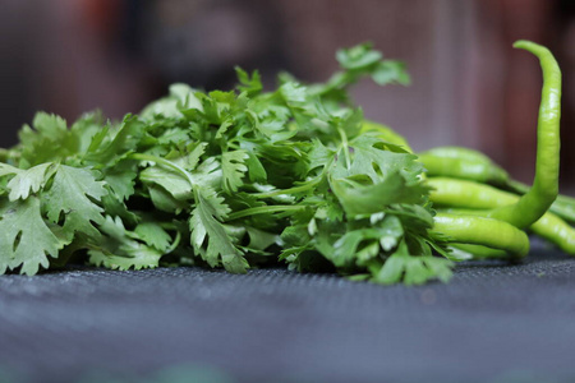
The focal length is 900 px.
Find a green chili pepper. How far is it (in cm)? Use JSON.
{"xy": [541, 189], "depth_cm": 36.4}
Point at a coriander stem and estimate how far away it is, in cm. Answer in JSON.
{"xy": [263, 211], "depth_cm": 35.5}
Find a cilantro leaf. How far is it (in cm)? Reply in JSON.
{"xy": [214, 232], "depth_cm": 34.8}
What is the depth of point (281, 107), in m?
0.390
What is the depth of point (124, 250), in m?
0.374
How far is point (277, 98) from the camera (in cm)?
39.1
